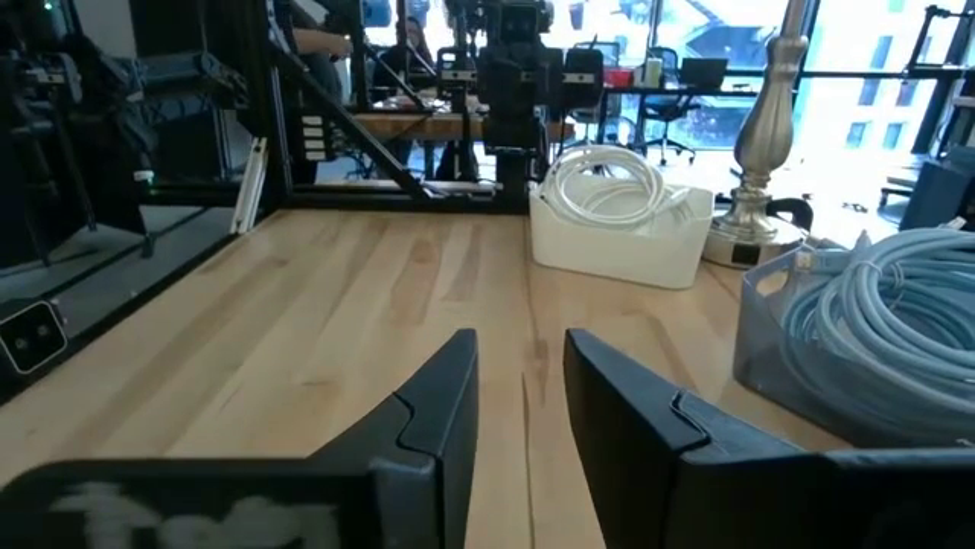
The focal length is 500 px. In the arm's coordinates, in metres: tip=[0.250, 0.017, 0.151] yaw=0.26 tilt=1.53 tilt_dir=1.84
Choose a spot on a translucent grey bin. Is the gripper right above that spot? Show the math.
Translucent grey bin: at (767, 348)
Where the gripper would land: below the image
Offset right in the image ≈ 0.186 m
Offset up in the image ≈ 0.209 m
Image right, in the arm's axes = (cos(yaw), sin(yaw)) = (cos(0.26), sin(0.26)) = (0.966, 0.257)
Image up, in the arm's axes = (-sin(yaw), cos(yaw)) = (-0.257, 0.966)
Move = offset right · image right + offset up · image up = 0.186 · (0.966, 0.257) + 0.209 · (-0.257, 0.966) = (0.126, 0.250) m
Target = tip + move = (0.250, 0.017) + (0.126, 0.250) = (0.376, 0.267) m
Length of the move = √(0.126² + 0.250²) = 0.280 m
Lined up (within 0.02 m)? 0.280 ≥ 0.02, so no
